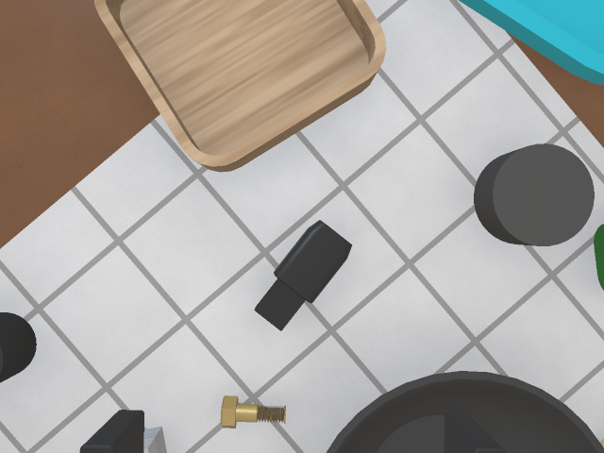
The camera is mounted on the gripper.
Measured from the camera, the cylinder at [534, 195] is 211mm away.
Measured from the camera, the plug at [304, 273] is 211mm away.
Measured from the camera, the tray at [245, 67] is 227mm away.
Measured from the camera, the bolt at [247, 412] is 220mm away.
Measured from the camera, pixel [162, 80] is 226mm away.
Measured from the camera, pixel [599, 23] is 231mm away.
